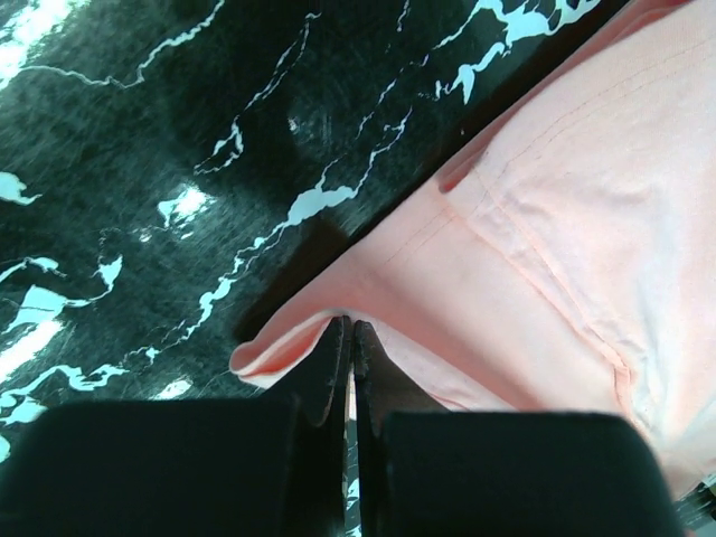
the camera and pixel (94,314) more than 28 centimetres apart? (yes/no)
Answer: no
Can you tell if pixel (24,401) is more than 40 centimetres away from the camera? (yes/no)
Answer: no
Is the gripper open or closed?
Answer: The gripper is closed, with its fingertips together.
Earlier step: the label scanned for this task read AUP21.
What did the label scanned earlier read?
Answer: AUP21
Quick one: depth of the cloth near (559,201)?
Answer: 19.3 centimetres
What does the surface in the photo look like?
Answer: Dark, shiny marble pattern with pale veins
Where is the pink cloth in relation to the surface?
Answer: The pink cloth is lying on top of the surface.
